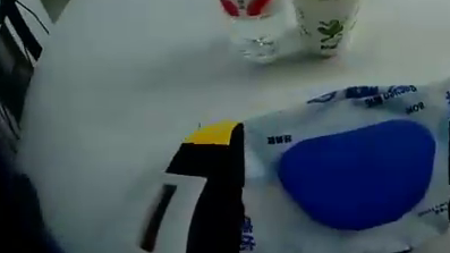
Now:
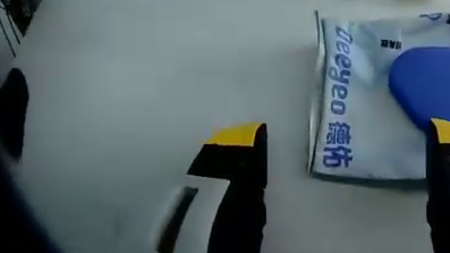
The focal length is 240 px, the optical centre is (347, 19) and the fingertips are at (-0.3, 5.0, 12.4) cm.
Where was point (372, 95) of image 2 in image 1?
[267, 191]
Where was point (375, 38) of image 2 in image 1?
[262, 136]
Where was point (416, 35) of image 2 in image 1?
[308, 122]
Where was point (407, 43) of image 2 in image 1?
[298, 134]
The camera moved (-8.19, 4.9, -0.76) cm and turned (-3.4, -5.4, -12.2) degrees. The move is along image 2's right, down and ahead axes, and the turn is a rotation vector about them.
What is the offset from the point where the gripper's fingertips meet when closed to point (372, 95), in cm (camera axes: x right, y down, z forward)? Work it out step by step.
Match in image 1: (267, 191)
Lens distortion: too large to triangulate
Depth by eye ≈ 14.3 cm
Right of the camera ≈ 1.6 cm
Down from the camera ≈ 4.8 cm
From the fingertips = (right, down, depth) − fingertips = (1.6, 4.8, 14.3) − (-0.3, 5.0, 12.4) = (1.9, -0.2, 1.9) cm
Would closing now pinch that exact spot? no
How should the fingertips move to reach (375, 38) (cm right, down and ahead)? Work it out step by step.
Match in image 1: (262, 136)
Lens distortion: too large to triangulate
Depth by eye ≈ 16.7 cm
Right of the camera = (x − centre x) × depth ÷ focal length = (375 − 347) × 16.7 ÷ 240 = 1.9 cm
Down from the camera = (y − centre y) × depth ÷ focal length = (38 − 19) × 16.7 ÷ 240 = 1.3 cm
From the fingertips = (right, down, depth) − fingertips = (1.9, 1.3, 16.7) − (-0.3, 5.0, 12.4) = (2.2, -3.7, 4.3) cm
Would closing now pinch that exact spot? no
